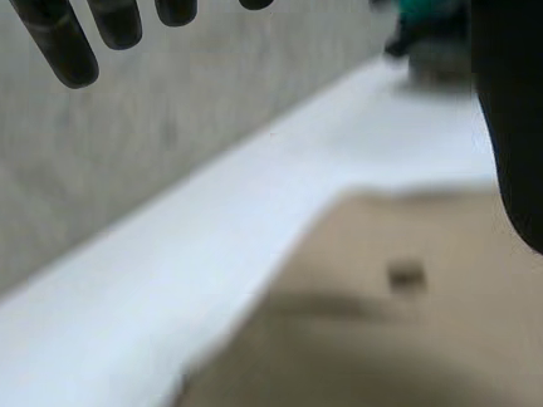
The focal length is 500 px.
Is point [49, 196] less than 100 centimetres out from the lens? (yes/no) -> Yes
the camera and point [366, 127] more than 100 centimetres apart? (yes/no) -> No
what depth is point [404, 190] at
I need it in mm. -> 416 millimetres
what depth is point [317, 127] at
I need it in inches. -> 27 inches
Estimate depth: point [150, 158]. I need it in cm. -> 68 centimetres
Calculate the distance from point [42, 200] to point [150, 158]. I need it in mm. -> 149 millimetres
